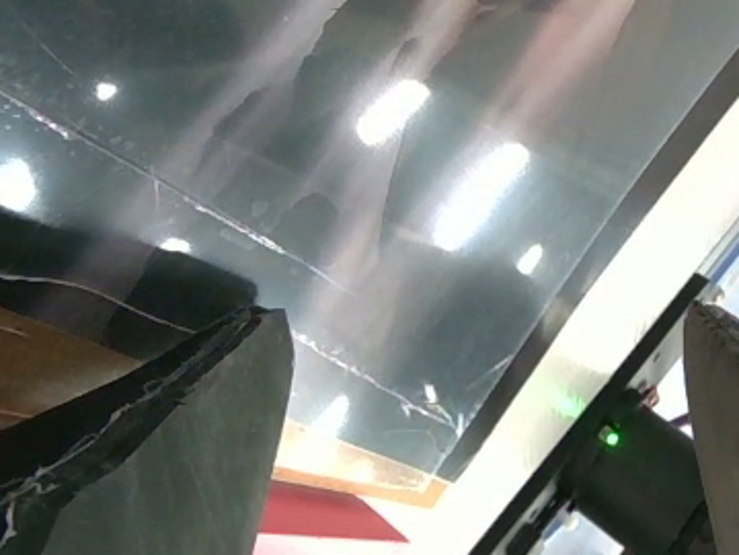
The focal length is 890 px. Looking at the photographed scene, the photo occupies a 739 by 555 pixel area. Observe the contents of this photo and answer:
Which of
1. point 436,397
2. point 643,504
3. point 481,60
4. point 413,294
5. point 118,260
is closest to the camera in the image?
point 118,260

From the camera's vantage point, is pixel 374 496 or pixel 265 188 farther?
pixel 374 496

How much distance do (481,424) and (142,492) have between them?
0.665 ft

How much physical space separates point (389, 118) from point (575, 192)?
101 millimetres

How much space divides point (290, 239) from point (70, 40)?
0.190 feet

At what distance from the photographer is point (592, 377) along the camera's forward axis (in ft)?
1.24

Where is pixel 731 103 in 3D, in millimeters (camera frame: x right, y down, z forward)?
(130, -62, 302)

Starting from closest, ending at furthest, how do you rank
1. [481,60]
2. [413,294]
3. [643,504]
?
[481,60], [413,294], [643,504]

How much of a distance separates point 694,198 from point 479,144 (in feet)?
0.64

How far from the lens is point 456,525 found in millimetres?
339

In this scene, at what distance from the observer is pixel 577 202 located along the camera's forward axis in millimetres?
242

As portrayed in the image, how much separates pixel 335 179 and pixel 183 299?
0.104 feet

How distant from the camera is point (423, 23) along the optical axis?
143 millimetres

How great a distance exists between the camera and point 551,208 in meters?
0.23

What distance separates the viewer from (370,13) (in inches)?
5.19

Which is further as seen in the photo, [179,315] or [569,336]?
[569,336]

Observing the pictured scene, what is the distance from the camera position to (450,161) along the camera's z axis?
17.5cm

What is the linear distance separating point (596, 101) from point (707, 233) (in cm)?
21.4

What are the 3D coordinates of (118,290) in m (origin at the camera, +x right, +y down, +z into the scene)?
(-0.034, 0.002, 0.128)

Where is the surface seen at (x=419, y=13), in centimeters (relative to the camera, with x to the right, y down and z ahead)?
(0.8, -4.2, 14.1)

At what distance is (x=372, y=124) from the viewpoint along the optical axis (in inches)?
5.85

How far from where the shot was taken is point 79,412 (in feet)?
0.33

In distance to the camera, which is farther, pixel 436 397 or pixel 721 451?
pixel 436 397
